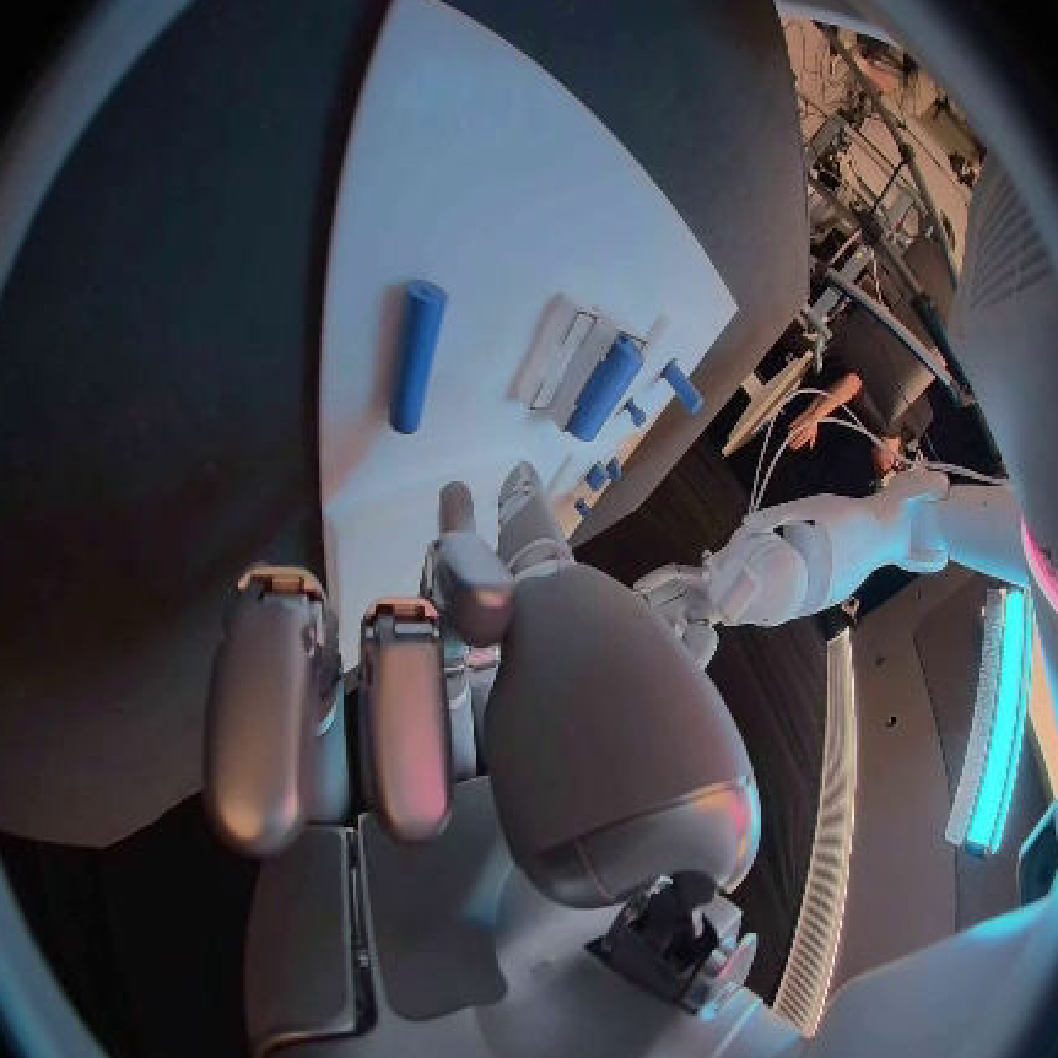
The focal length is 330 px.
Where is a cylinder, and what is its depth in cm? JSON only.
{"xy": [423, 303], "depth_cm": 9.2}
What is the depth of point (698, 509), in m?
1.805
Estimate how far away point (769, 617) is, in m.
0.302
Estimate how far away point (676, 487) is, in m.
1.779
